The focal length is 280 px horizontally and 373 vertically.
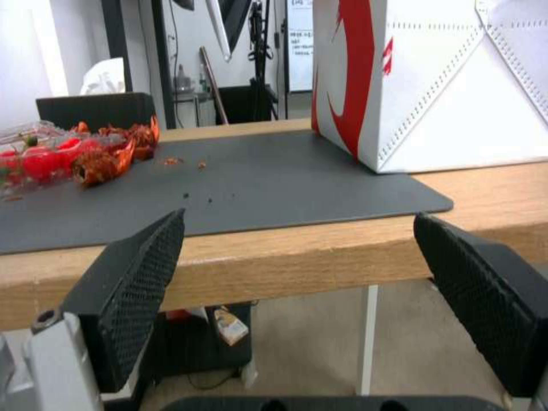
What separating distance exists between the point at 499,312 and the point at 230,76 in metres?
2.828

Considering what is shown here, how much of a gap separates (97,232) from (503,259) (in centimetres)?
22.5

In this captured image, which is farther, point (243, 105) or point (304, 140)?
point (243, 105)

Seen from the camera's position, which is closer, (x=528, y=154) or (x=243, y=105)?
(x=528, y=154)

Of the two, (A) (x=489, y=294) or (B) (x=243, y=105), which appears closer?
(A) (x=489, y=294)

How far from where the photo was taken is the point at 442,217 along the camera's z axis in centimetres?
18.0

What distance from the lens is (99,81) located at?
68.8cm

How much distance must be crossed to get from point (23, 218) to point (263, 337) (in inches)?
44.48

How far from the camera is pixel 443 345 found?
1191mm

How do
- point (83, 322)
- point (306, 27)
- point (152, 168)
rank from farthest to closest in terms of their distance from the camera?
1. point (306, 27)
2. point (152, 168)
3. point (83, 322)

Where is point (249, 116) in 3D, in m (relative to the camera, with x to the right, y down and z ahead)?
(-0.256, -0.665, 2.720)

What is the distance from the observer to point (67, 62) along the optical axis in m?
0.733

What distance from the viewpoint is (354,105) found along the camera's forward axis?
29.3 cm

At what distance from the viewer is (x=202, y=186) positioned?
0.887ft

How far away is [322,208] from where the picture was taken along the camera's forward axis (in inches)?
8.04

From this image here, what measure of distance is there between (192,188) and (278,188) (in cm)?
8.5

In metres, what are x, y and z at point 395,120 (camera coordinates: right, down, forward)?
(0.109, -0.059, 0.251)

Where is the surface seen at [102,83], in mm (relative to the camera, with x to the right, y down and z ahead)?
(-431, -232, 688)

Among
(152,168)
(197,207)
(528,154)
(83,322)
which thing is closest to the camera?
(83,322)

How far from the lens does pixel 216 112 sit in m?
2.677

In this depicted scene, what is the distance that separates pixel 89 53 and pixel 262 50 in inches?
53.36

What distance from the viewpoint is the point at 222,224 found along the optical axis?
0.631 feet

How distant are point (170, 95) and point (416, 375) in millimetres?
1425
